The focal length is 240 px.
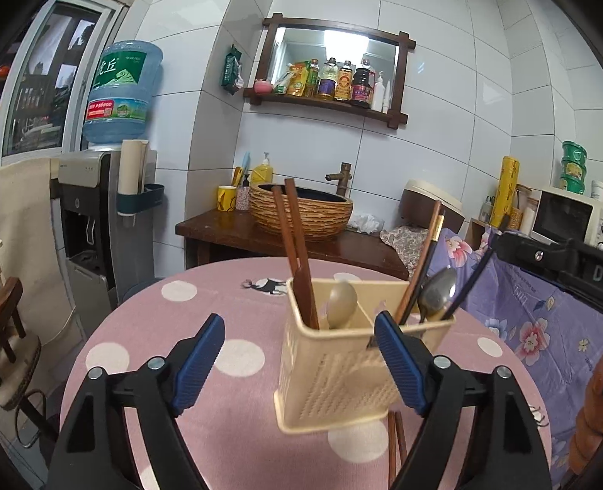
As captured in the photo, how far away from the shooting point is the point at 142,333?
0.891ft

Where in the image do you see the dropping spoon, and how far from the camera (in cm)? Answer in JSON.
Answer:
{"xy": [340, 304], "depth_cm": 21.2}

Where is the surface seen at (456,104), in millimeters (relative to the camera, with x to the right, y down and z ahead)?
(795, -733, 868)

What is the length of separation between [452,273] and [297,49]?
1.242m

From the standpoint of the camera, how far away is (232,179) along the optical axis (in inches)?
42.04

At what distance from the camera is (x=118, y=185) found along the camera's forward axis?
21.69 inches

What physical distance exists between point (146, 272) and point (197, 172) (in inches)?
18.30

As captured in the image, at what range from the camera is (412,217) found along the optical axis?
899 millimetres

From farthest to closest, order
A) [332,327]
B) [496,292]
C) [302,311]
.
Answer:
[496,292] → [332,327] → [302,311]

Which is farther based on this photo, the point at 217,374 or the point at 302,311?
the point at 217,374

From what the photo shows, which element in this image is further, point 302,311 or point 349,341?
point 302,311

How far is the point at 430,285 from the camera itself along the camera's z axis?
21.0 cm

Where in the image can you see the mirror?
(340,59)

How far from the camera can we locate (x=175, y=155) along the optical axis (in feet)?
2.384

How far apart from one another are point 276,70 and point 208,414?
1.298 meters

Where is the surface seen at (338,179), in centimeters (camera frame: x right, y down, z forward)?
(17.2, -30.6, 107.4)

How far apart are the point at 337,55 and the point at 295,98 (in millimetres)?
361

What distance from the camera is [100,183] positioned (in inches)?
19.51

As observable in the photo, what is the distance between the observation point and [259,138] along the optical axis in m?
1.058
